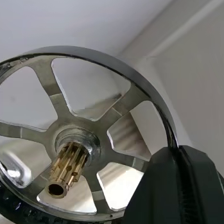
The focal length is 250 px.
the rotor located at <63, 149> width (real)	0.5 in
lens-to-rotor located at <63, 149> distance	4.4 in
